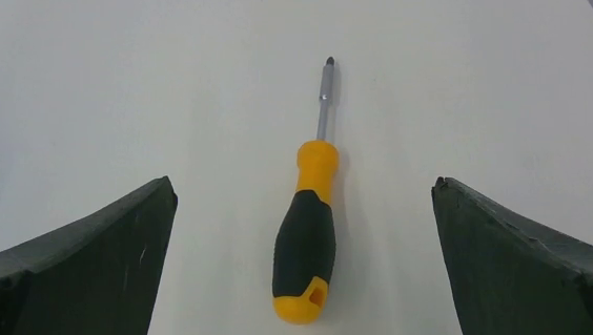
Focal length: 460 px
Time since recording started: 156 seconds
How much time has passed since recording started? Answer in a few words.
156 seconds
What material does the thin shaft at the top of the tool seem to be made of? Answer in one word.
Metal
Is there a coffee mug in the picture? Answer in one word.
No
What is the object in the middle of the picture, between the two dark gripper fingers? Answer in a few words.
A screwdriver
Let me know the depth of the screwdriver @ (306, 241).
243 millimetres
